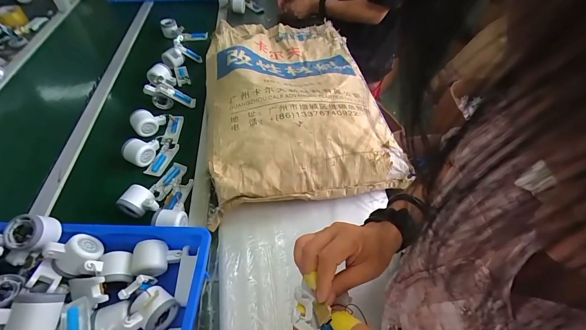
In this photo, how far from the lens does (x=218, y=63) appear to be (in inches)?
32.46

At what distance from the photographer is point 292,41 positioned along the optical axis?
3.346 feet

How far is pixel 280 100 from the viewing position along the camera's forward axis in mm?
668

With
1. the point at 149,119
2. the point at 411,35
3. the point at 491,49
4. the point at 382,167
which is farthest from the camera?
the point at 491,49

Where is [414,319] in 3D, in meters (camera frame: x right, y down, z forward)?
(0.132, 0.168, 0.309)

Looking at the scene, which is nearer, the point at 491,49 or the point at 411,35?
the point at 411,35

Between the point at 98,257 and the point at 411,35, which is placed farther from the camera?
the point at 411,35

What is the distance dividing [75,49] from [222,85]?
3.915 ft

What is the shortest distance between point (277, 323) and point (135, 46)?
3.102 feet

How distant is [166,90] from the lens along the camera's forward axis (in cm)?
80.2

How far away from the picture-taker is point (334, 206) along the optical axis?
0.637 m

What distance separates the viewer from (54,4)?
120.4 centimetres

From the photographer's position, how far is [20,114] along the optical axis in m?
0.942

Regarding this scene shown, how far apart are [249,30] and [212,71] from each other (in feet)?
0.912

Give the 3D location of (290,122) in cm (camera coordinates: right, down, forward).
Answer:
(-0.6, -9.3, 62.4)

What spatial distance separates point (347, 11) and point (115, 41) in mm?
1136

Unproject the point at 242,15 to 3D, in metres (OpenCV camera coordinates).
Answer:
(-0.223, -0.658, 1.250)

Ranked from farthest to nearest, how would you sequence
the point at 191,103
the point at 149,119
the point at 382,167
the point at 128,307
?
the point at 191,103 → the point at 149,119 → the point at 382,167 → the point at 128,307

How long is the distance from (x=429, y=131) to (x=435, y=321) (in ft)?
5.892

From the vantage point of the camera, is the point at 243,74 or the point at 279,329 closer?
the point at 279,329

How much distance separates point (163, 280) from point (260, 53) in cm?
70.0

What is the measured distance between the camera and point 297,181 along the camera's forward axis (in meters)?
0.596

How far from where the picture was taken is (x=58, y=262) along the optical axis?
1.569ft
